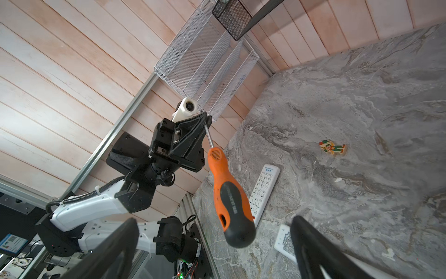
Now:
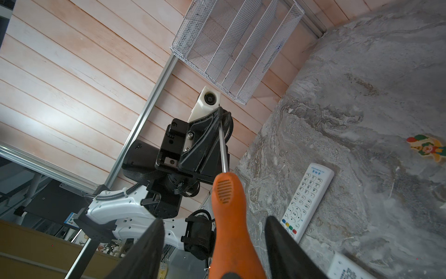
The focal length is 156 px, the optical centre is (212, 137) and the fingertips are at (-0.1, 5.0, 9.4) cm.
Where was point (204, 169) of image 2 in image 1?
[189, 156]
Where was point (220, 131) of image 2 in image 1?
[206, 128]
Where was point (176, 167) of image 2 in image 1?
[166, 155]
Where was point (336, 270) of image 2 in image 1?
[281, 235]
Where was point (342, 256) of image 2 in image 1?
[284, 225]
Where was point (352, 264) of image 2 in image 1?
[290, 228]
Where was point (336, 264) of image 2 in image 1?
[281, 231]
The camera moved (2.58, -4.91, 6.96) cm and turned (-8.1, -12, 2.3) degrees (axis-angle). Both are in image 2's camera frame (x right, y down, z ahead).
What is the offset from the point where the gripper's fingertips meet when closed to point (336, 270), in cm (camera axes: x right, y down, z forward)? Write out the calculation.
Same point in image 1: (281, 235)
Lens distortion: small
With the camera's turn undone = (281, 235) rotated by (8.1, 12, -2.3) degrees = (321, 213)
Parallax in y = 213 − 270 = -57 px
Pixels from centre = 213 − 137 = 76 px
Depth = (focal length × move down − pixels from centre × move ahead) / parallax = (156 × (-4.91) − 76 × 6.96) / (-57) = (-765.96 − 528.96) / (-57) = -1294.92 / (-57) = 22.7 cm
Right of the camera ≈ 18.2 cm
Down from the camera ≈ 18.1 cm
Offset = (right, down, depth) − fingertips = (18.2, 18.1, 22.7) − (-0.1, 5.0, 9.4) = (18.3, 13.1, 13.3) cm
Would closing now pinch that exact spot? no
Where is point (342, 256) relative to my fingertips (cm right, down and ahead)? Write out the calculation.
Same point in image 1: (284, 225)
Lens distortion: small
With the camera's turn undone = (284, 225) rotated by (8.1, 12, -2.3) degrees = (325, 203)
Parallax in y = 203 − 256 = -53 px
Pixels from centre = 203 − 137 = 66 px
Depth = (focal length × move down − pixels from centre × move ahead) / parallax = (156 × (-4.91) − 66 × 6.96) / (-53) = (-765.96 − 459.36) / (-53) = -1225.32 / (-53) = 23.1 cm
Right of the camera ≈ 19.4 cm
Down from the camera ≈ 16.6 cm
Offset = (right, down, depth) − fingertips = (19.4, 16.6, 23.1) − (-0.1, 5.0, 9.4) = (19.5, 11.6, 13.7) cm
Would closing now pinch that exact spot? no
